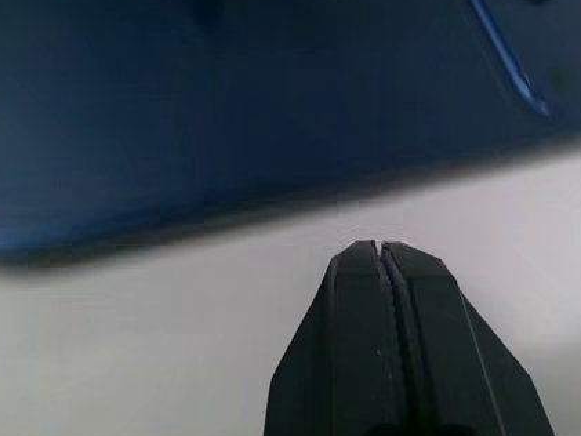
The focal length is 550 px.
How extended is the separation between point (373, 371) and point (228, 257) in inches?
1.66

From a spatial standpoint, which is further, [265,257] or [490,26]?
[490,26]

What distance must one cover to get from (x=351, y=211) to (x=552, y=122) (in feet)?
0.192

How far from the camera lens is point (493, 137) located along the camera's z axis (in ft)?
0.391

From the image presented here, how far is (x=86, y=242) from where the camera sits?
0.295ft

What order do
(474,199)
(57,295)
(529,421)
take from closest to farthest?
(529,421), (57,295), (474,199)

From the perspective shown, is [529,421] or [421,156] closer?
[529,421]

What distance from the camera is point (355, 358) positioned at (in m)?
0.063

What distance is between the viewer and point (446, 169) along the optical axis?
11.6cm

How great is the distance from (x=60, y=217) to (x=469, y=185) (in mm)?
81

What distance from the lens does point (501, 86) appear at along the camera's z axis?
0.125 m

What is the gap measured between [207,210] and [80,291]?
0.024m

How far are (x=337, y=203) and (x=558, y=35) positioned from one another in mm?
82

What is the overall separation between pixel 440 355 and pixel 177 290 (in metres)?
0.049

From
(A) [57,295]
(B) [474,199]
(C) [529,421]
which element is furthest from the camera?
(B) [474,199]

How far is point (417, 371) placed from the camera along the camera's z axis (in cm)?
6.1

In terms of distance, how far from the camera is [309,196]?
4.07 inches

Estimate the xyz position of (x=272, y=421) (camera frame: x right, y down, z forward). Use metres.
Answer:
(-0.002, 0.023, 0.061)

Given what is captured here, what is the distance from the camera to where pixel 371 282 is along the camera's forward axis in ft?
0.248

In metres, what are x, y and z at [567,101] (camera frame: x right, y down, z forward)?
(0.068, -0.029, 0.129)

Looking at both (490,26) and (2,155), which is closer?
(2,155)

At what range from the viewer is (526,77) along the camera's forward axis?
0.419 feet

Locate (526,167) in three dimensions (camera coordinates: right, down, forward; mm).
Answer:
(55, -12, 123)
